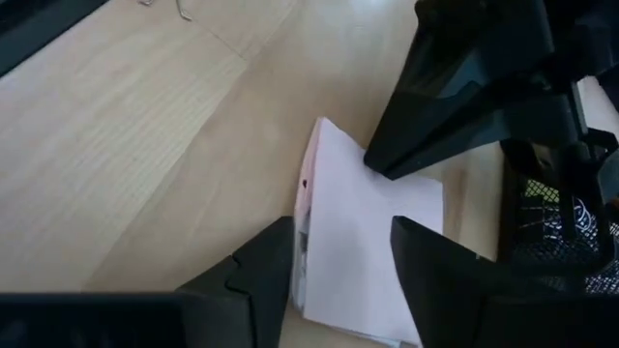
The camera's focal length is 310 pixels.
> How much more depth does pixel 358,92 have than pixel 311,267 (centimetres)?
2.5 cm
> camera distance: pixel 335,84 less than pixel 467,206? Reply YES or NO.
YES
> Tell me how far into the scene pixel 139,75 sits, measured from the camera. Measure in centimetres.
6.6 cm
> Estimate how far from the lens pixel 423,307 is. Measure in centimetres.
8.0 cm
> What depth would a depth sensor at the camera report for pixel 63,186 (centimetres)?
5.5 cm
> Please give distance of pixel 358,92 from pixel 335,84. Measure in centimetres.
1.2 cm
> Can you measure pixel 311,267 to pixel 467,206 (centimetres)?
10.0 cm
